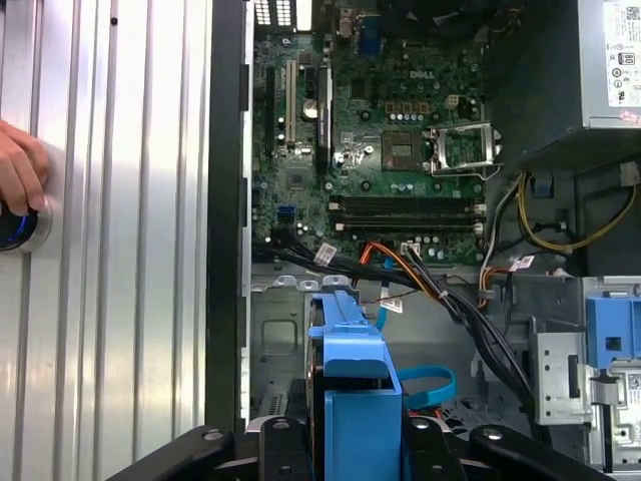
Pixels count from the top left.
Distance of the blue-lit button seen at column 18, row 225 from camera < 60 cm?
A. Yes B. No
A. Yes
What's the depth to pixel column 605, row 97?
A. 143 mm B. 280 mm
B. 280 mm
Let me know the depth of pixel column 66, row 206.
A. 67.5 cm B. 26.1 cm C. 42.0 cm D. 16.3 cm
C. 42.0 cm
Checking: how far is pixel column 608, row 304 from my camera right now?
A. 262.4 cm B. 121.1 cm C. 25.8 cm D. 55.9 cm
C. 25.8 cm
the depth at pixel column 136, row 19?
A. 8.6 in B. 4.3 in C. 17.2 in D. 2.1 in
C. 17.2 in
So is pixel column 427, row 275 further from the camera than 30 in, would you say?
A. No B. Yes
A. No
